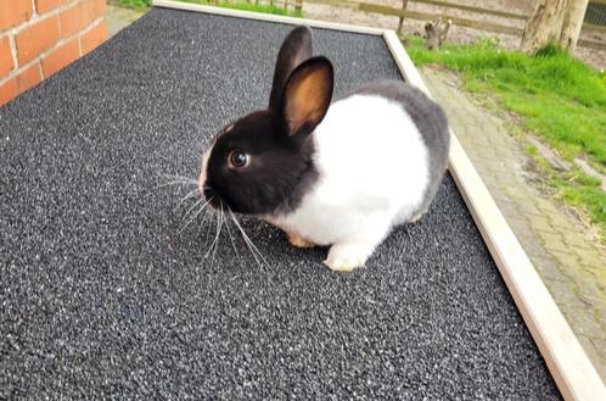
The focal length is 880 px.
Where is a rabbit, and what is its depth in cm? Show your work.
Position in the image: (330, 157)
Edge pixels: (203, 155), (447, 160)
Size in pixels = sqrt((447 - 203)^2 + (160 - 155)^2) = 244 px
True size ≈ 24.0 cm
Depth = focal length * true size / size in pixels = 880 * 24.0 / 244 = 86.6 cm
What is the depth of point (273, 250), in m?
0.911
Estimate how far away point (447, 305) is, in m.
0.871
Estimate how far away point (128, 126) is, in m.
1.126
